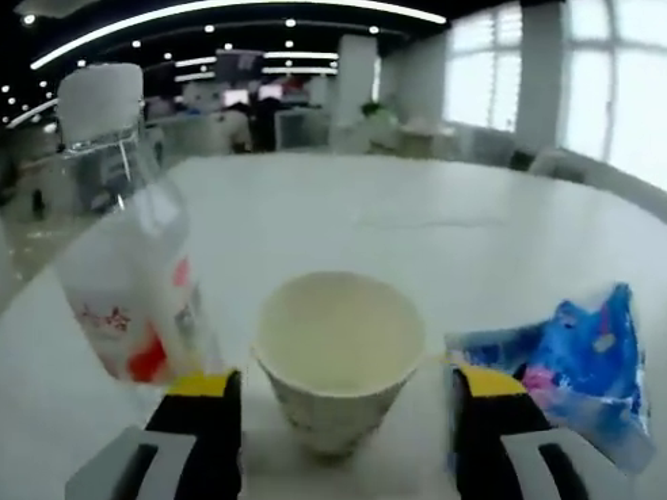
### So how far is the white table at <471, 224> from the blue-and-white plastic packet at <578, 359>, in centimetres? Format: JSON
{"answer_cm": 34.0}

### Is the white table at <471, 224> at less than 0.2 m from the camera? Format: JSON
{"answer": false}

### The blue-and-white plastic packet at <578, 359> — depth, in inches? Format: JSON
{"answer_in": 4.5}

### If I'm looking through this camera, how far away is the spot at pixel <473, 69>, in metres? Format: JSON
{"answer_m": 3.048}

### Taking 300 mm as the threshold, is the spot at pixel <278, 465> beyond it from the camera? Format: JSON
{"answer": false}

